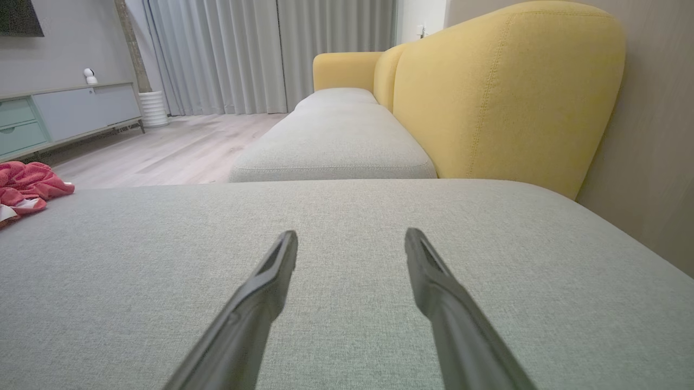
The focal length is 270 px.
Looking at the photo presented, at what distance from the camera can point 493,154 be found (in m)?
0.586

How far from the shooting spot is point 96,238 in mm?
311

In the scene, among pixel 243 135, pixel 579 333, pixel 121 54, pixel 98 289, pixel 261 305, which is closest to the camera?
pixel 261 305

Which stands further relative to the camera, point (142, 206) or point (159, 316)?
point (142, 206)

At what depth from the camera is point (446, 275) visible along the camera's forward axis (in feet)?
0.264

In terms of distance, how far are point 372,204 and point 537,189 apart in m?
0.312

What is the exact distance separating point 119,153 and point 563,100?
9.157 feet

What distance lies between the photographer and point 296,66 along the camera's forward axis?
3459 millimetres

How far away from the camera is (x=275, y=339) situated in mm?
198

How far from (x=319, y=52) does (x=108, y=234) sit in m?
3.720

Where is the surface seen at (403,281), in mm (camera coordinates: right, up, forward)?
(51, -60, 244)

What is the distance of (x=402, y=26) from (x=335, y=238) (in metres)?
3.161

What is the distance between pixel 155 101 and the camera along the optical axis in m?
2.952

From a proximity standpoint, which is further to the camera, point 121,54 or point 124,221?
point 121,54

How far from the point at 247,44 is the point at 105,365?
4020mm

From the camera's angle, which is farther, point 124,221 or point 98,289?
point 124,221

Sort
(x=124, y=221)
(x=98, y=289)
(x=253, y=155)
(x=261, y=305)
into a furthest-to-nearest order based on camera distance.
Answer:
(x=253, y=155) > (x=124, y=221) > (x=98, y=289) > (x=261, y=305)

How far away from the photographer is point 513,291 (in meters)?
0.236

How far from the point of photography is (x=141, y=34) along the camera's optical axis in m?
3.144

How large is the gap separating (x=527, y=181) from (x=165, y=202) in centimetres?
72.0

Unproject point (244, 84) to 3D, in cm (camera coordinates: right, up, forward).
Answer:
(-137.6, 176.5, 353.0)

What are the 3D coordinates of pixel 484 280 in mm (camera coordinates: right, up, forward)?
(127, -60, 246)

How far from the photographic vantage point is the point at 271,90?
11.766ft
